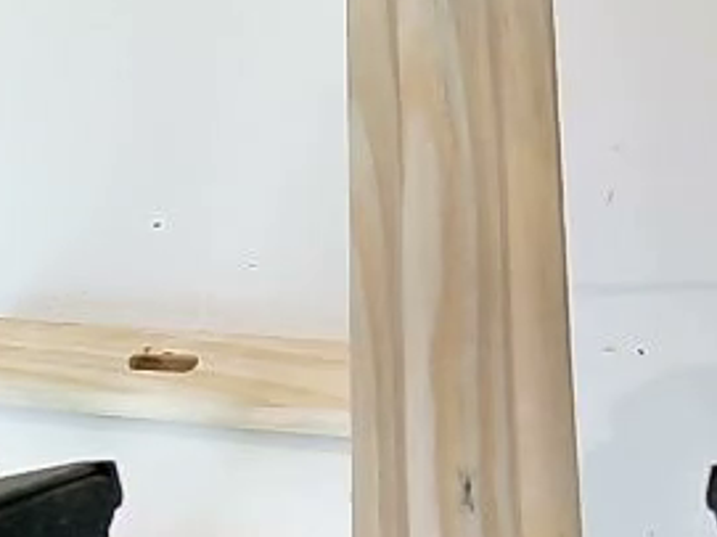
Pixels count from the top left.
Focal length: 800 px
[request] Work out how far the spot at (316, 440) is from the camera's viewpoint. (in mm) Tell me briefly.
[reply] From the lens, the spot at (316, 440) is about 314 mm away.
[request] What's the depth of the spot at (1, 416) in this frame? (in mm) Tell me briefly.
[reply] Measured from the camera, the spot at (1, 416) is 354 mm away.
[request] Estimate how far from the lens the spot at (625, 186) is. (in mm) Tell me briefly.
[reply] From where the picture was taken, the spot at (625, 186) is about 378 mm away.
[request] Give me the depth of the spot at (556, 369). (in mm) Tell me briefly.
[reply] From the lens, the spot at (556, 369) is about 126 mm away.
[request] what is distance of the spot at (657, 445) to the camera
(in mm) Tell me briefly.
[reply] Looking through the camera, the spot at (657, 445) is about 280 mm away.
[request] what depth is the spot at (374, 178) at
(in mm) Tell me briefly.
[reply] From the lens, the spot at (374, 178) is about 144 mm away.
